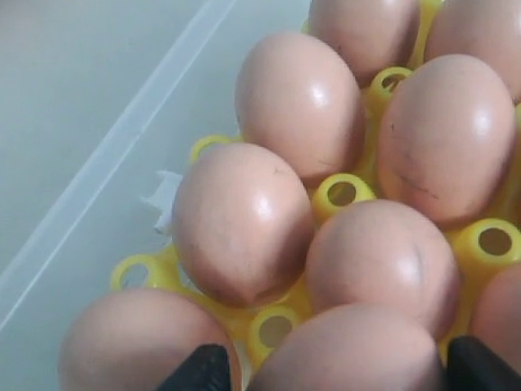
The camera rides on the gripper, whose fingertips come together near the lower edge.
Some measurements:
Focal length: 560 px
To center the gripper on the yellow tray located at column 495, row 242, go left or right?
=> right
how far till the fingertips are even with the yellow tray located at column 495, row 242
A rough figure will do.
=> 2 inches
